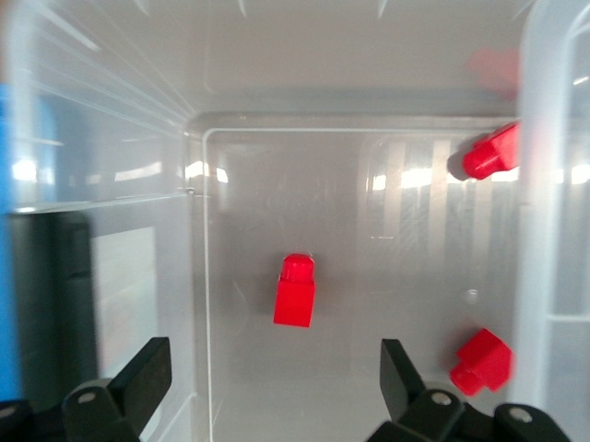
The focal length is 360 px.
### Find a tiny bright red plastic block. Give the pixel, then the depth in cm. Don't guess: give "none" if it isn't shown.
(295, 291), 29.6 cm

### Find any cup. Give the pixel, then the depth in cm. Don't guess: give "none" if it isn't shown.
none

